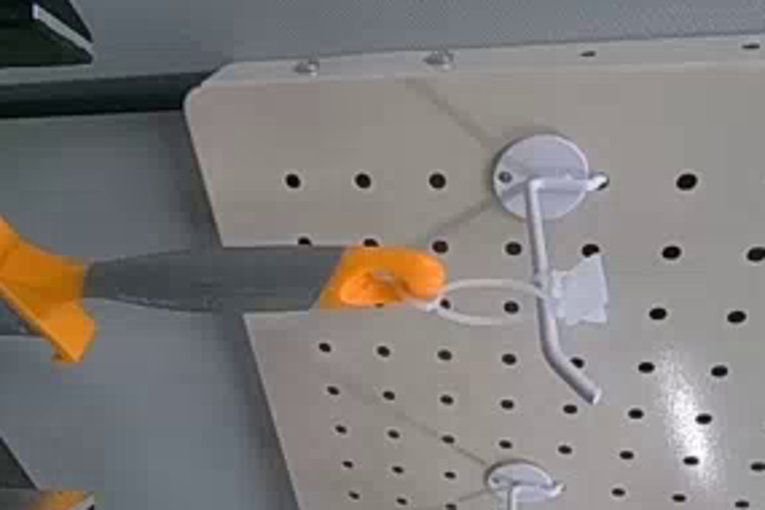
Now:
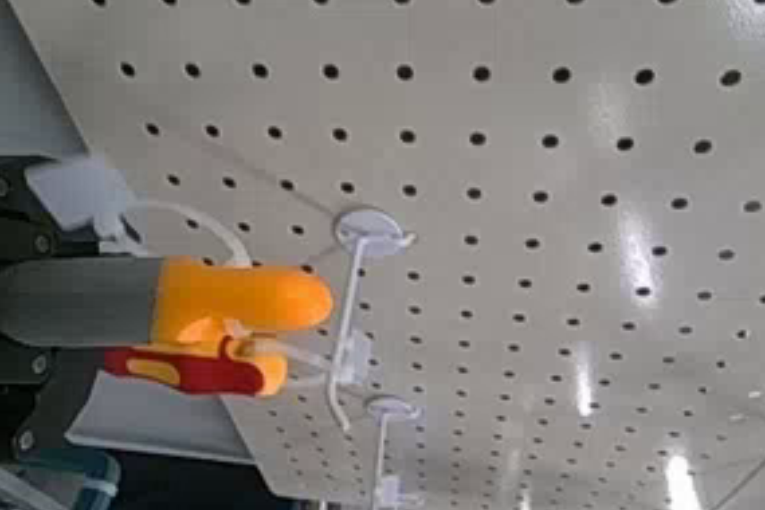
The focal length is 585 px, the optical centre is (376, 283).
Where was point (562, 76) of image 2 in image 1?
[720, 372]
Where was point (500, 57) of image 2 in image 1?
[664, 356]
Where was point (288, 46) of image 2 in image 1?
[474, 340]
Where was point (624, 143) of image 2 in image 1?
out of view
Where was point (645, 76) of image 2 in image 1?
out of view
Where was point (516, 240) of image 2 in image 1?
[664, 494]
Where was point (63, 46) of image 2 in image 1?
[272, 328]
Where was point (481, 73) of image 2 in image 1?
[646, 367]
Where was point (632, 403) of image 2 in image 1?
out of view
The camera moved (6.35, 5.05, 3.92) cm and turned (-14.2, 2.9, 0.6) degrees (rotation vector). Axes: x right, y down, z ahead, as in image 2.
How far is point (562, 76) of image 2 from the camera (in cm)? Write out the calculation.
Same point in image 1: (720, 372)
Lens distortion: small
With the camera's turn undone = (720, 372) rotated by (14.2, -2.9, -0.6) degrees = (679, 222)
Shift in y = 222 - 76 = 146 px
Pixels from centre = 222 - 283 = -61 px
Depth = (focal length × move down - pixels from centre × move ahead) / shift = (585 × 5.05 - (-61) × 3.92) / 146 = (2954.25 - (-239.12)) / 146 = 3193.37 / 146 = 21.9 cm
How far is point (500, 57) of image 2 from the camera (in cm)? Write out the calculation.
Same point in image 1: (664, 356)
Lens distortion: small
With the camera's turn undone = (664, 356) rotated by (14.2, -2.9, -0.6) degrees = (628, 207)
Shift in y = 207 - 57 = 150 px
Pixels from centre = 207 - 283 = -76 px
Depth = (focal length × move down - pixels from centre × move ahead) / shift = (585 × 5.05 - (-76) × 3.92) / 150 = (2954.25 - (-297.92)) / 150 = 3252.17 / 150 = 21.7 cm
